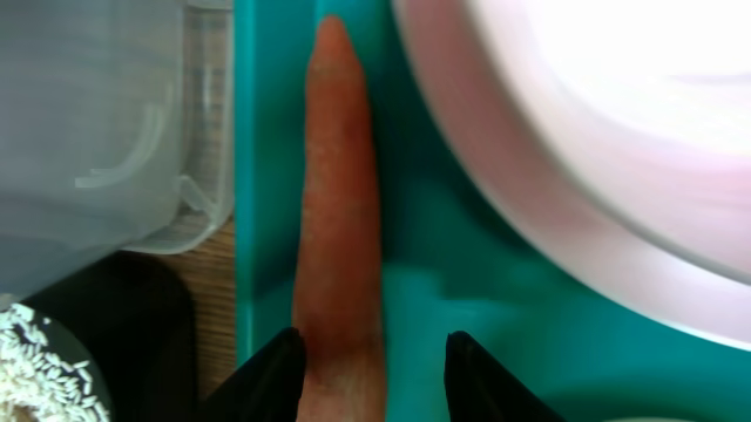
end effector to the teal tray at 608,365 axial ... 7 mm.
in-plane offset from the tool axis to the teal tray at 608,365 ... 67 mm right, then 14 mm down.
